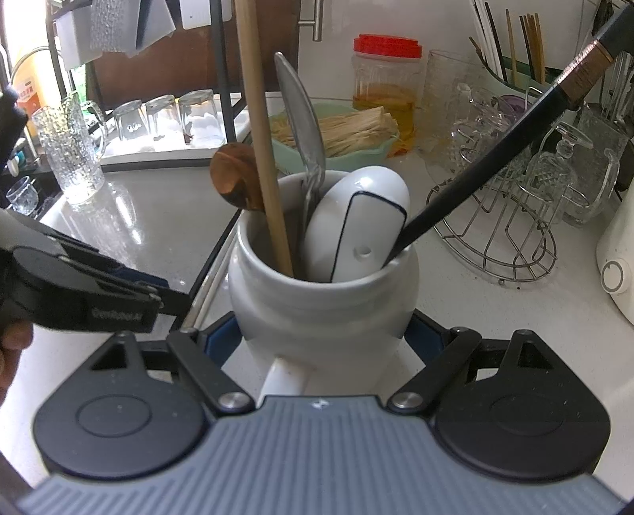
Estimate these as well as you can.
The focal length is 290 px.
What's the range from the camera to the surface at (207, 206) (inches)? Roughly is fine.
Around 12 inches.

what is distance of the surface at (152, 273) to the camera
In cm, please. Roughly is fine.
Around 24 centimeters.

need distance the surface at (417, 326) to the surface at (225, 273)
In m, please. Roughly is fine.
Around 0.18 meters.

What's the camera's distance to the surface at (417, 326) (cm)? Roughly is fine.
Around 11 centimeters.

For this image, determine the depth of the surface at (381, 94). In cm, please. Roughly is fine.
Around 33 centimeters.

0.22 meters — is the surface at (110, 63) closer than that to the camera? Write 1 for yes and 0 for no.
0

